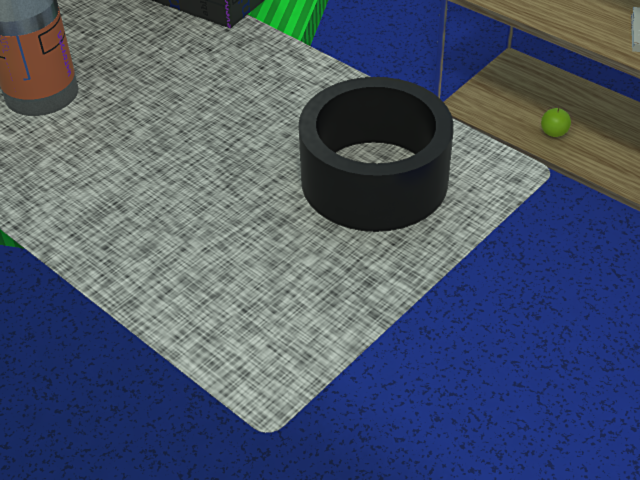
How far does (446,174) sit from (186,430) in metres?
1.11

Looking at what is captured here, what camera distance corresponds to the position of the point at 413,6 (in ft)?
8.19

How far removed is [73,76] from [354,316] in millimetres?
296

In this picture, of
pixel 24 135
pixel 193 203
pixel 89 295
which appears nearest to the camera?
pixel 89 295

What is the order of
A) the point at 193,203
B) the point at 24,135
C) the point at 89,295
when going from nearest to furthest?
the point at 89,295 → the point at 193,203 → the point at 24,135

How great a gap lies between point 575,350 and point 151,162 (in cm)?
122.1

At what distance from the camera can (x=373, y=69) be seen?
7.588 feet

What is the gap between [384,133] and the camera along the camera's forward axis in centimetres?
67.2

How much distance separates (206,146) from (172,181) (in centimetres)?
4.1

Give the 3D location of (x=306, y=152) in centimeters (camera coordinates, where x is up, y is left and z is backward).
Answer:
(5.4, 0.8, -60.8)

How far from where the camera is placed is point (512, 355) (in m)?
1.72

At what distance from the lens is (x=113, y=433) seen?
5.334ft

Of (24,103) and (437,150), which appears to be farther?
(24,103)

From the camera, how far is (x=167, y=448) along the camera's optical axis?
1603mm

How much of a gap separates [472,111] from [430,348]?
66.1cm

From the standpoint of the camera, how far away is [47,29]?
0.67m

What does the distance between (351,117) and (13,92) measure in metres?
0.24

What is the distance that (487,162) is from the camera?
66.2cm

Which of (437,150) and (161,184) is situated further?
(161,184)

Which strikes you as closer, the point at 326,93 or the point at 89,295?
the point at 89,295

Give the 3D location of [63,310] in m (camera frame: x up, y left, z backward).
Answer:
(-0.131, 0.475, -1.815)

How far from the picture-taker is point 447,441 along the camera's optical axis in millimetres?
1601

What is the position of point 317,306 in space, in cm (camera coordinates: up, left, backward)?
(-3.9, 0.1, -57.7)
